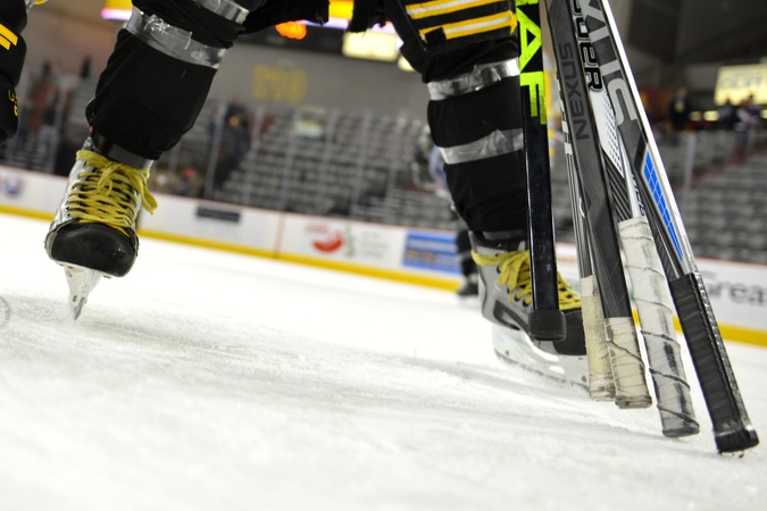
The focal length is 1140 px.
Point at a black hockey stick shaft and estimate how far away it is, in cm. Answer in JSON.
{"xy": [593, 201], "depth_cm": 155.1}
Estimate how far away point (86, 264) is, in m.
1.61
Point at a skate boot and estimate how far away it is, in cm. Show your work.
Location: (99, 217)
Opposite edges: (74, 317), (117, 147)
Apparent span = √((117 − 74)² + (317 − 147)²) = 175 px
True span ≈ 25.9 cm
Depth = focal length × true span ÷ apparent span = 1140 × 25.9 ÷ 175 = 168.7 cm
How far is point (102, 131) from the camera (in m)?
1.81
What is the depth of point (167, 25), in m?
1.75
